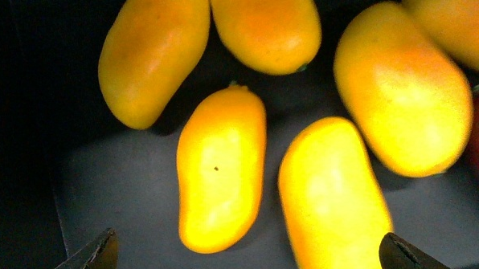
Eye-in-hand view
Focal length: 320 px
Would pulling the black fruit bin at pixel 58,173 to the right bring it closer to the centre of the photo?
yes
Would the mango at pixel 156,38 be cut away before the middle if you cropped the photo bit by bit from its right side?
no
